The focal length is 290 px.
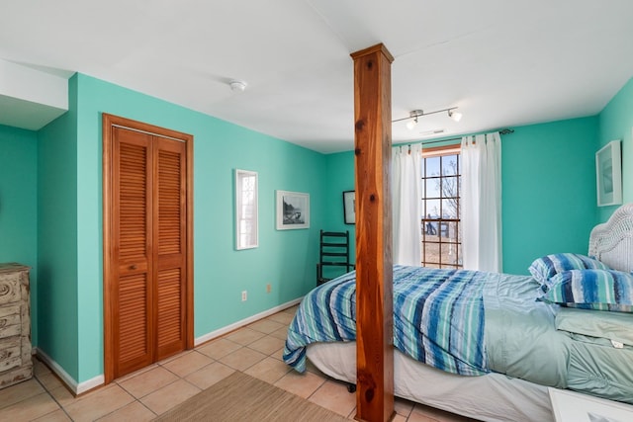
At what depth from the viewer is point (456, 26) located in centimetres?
160

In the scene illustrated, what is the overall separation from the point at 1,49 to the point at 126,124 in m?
0.76

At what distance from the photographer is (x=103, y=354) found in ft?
7.30

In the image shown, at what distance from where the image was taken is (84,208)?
7.04 feet

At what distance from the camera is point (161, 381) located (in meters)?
2.29

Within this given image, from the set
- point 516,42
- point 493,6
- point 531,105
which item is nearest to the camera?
point 493,6

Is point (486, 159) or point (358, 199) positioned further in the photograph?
point (486, 159)

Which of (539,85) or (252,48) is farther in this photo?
(539,85)

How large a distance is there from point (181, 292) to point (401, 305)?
6.68 ft

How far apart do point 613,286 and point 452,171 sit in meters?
2.51

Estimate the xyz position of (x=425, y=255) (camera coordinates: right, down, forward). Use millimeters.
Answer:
(1546, 630, 4070)

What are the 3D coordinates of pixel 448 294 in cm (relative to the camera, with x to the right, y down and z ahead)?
(101, 63, 220)

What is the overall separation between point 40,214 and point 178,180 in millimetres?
1302

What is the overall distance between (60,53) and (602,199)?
4.58 metres

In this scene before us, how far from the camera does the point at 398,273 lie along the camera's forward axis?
291cm

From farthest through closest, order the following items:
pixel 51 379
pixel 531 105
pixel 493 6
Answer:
pixel 531 105 → pixel 51 379 → pixel 493 6

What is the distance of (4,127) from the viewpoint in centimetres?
257

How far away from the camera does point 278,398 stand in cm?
207

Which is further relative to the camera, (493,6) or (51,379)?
(51,379)

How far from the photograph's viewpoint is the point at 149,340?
251 cm

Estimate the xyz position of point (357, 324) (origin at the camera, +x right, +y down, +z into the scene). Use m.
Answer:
(0.26, 0.71, 1.79)

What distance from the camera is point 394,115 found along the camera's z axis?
301cm

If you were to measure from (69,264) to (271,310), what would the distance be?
2242mm
